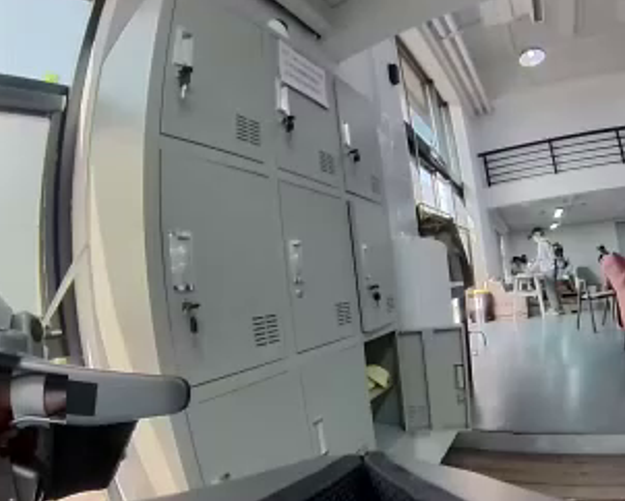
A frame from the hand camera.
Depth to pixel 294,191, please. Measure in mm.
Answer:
813
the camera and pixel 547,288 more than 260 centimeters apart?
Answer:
Yes
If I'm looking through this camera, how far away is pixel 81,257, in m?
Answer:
0.712
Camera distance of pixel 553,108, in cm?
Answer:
501.7
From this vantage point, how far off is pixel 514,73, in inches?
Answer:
205.6
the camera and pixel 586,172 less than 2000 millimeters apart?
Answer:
No
